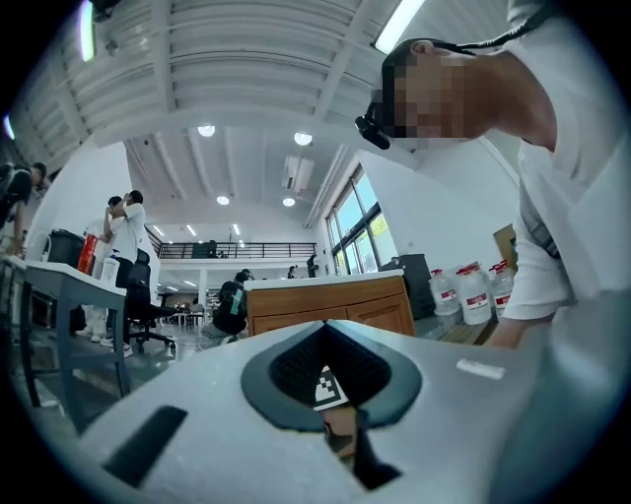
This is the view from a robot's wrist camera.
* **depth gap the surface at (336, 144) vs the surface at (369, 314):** 415 cm
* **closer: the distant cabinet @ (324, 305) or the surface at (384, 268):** the distant cabinet @ (324, 305)
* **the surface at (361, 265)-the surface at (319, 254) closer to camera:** the surface at (361, 265)
